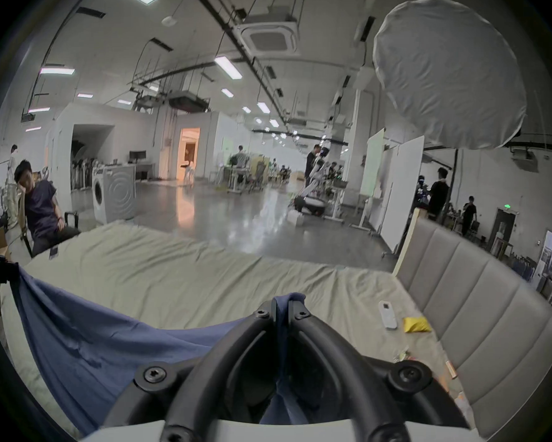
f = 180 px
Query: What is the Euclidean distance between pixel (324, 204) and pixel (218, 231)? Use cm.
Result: It's about 241.8 cm.
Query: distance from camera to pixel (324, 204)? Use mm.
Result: Looks like 3816 mm.
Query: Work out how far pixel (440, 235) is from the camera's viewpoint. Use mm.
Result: 518 mm from the camera.
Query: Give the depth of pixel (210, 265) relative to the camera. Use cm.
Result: 74.3 cm, roughly.
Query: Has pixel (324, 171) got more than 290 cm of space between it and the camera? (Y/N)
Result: Y.
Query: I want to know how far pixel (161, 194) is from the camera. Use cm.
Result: I'd say 413.2 cm.
